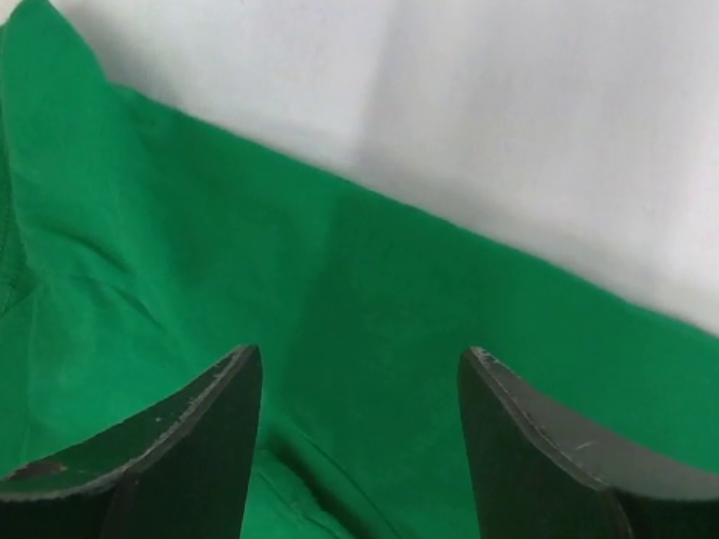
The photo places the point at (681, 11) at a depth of 19 centimetres.
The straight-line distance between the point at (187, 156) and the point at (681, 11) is 16 centimetres.
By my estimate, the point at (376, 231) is 20 centimetres from the camera.
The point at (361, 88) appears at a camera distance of 21 centimetres.
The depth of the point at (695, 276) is 19 centimetres.
